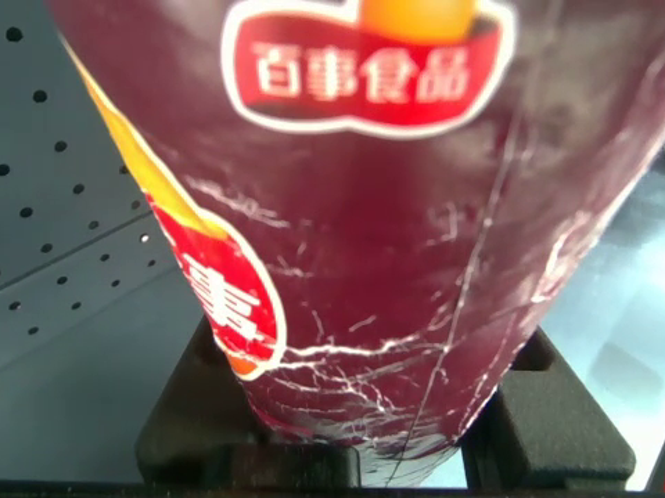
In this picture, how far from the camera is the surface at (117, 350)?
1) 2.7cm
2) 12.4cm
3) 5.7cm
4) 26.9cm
4) 26.9cm

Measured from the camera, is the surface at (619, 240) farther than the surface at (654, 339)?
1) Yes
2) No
1) Yes

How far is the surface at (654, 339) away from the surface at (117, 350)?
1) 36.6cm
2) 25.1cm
1) 36.6cm

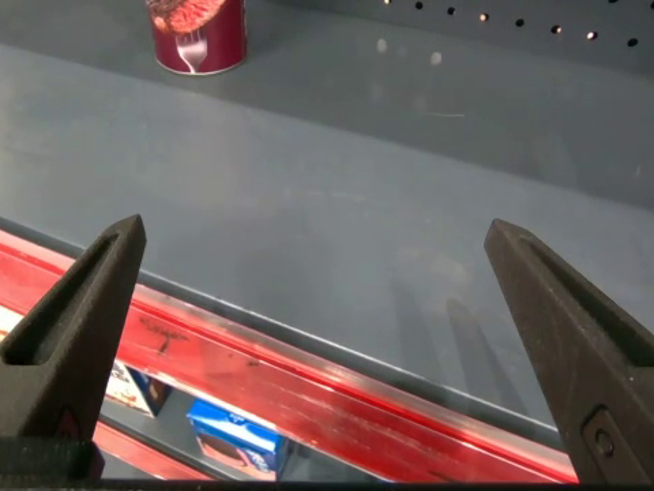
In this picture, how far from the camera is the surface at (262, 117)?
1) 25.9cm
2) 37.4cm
1) 25.9cm

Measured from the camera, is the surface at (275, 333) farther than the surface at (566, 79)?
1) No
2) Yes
1) No

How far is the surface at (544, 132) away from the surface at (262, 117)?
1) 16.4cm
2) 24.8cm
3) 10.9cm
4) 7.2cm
1) 16.4cm

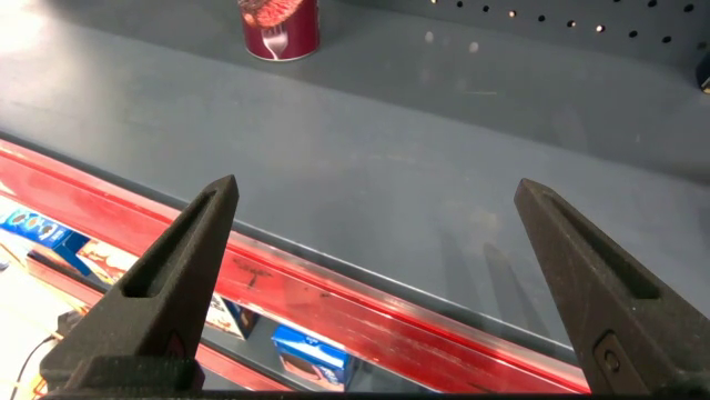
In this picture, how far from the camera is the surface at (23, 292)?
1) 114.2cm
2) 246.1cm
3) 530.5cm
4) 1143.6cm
1) 114.2cm

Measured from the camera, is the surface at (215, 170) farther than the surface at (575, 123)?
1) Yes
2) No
2) No

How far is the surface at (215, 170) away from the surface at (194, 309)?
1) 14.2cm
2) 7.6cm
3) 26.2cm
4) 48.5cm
1) 14.2cm

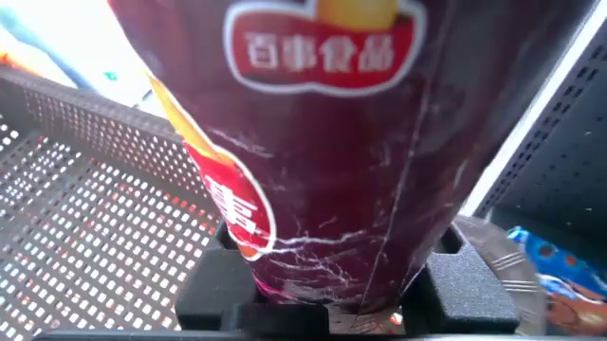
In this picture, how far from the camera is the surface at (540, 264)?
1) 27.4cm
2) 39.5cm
2) 39.5cm

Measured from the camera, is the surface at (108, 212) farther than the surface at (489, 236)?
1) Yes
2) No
1) Yes

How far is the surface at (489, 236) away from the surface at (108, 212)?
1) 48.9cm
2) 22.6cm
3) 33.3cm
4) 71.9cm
3) 33.3cm

